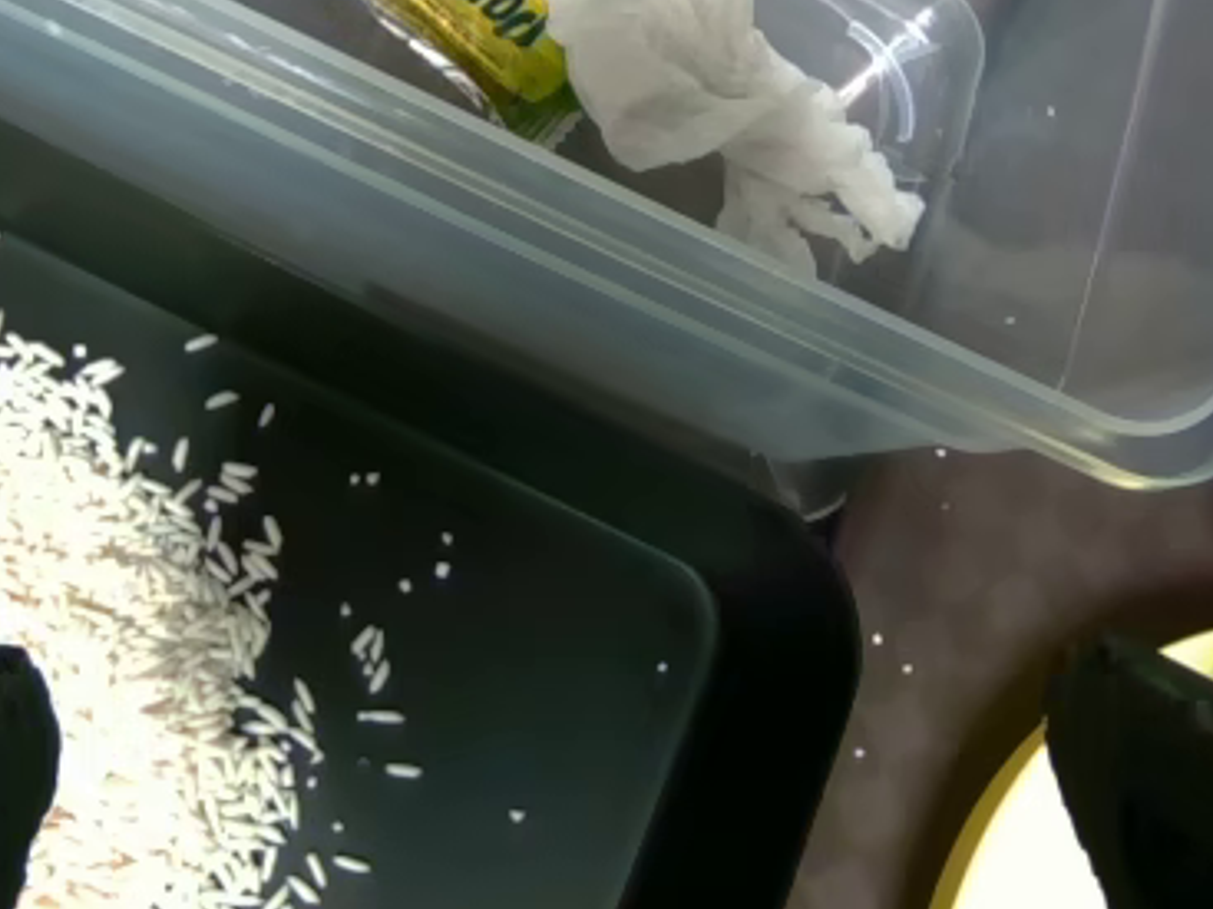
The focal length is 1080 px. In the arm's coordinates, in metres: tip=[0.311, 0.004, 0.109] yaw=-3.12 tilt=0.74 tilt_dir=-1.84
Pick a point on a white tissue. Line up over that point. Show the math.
White tissue: pixel (685, 87)
Where the gripper would land: (381, 642)
Error right in the picture: about 0.044 m
Error up in the picture: about 0.098 m
Picture right, in the arm's axes = (cos(yaw), sin(yaw)) = (cos(-3.12), sin(-3.12)) = (-1.000, -0.022)
Picture up, in the arm's axes = (-sin(yaw), cos(yaw)) = (0.022, -1.000)
Move = error right * picture right + error up * picture up = 0.044 * (-1.000, -0.022) + 0.098 * (0.022, -1.000) = (-0.042, -0.099) m
New position = tip + move = (0.311, 0.004) + (-0.042, -0.099) = (0.269, -0.095) m
Length of the move = sqrt((-0.042)^2 + (-0.099)^2) = 0.108 m
Lined up to begin with (within 0.02 m)? 0.108 >= 0.02, so no
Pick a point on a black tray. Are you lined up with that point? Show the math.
Black tray: pixel (626, 649)
Where the gripper would land: (381, 642)
Error right in the picture: about 0.049 m
Error up in the picture: about -0.001 m
Picture right, in the arm's axes = (cos(yaw), sin(yaw)) = (cos(-3.12), sin(-3.12)) = (-1.000, -0.022)
Picture up, in the arm's axes = (-sin(yaw), cos(yaw)) = (0.022, -1.000)
Move = error right * picture right + error up * picture up = 0.049 * (-1.000, -0.022) + (-0.001) * (0.022, -1.000) = (-0.049, 0.000) m
New position = tip + move = (0.311, 0.004) + (-0.049, 0.000) = (0.262, 0.004) m
Length of the move = sqrt((-0.049)^2 + 0.000^2) = 0.049 m
Lined up (within 0.02 m)? 0.049 >= 0.02, so no
